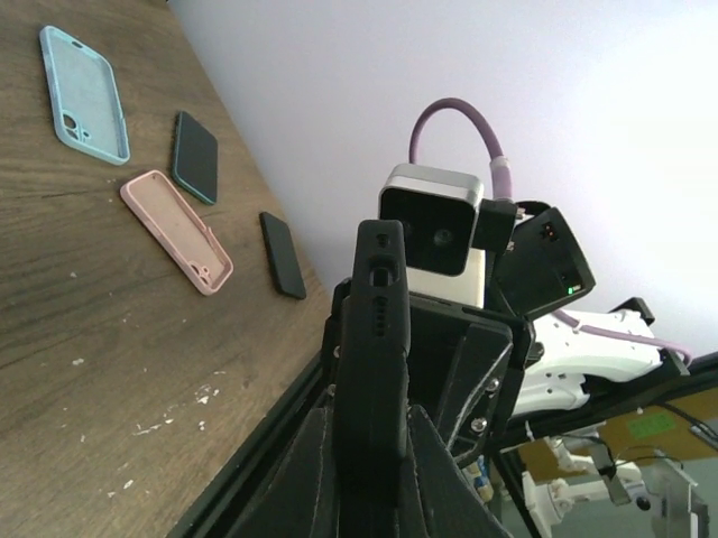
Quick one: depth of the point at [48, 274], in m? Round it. Approximately 0.36 m
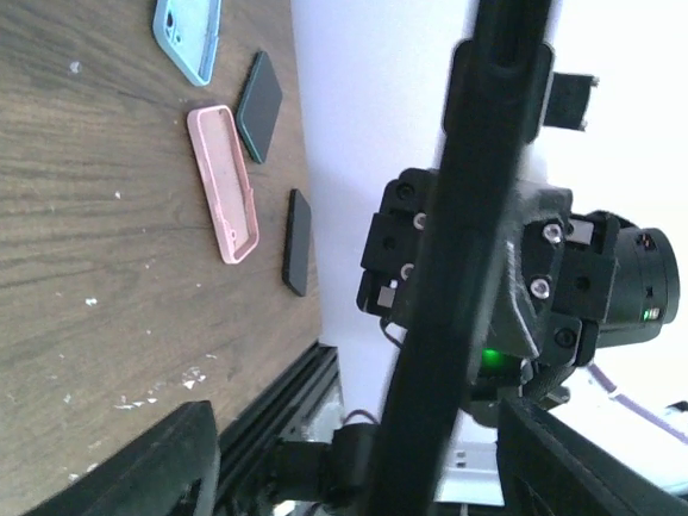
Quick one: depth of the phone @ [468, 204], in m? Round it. Approximately 0.07 m
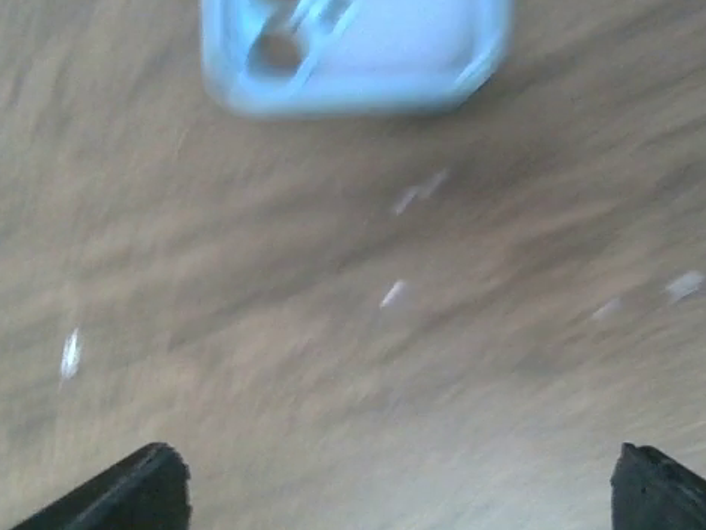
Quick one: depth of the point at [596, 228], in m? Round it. Approximately 0.14 m
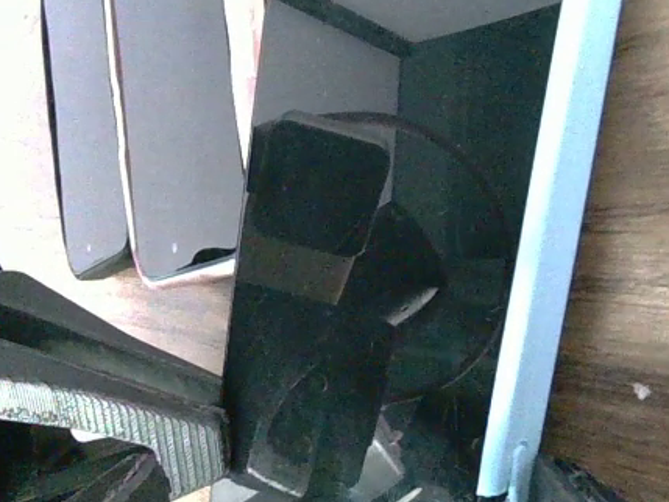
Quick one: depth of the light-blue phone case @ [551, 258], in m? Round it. Approximately 0.08 m
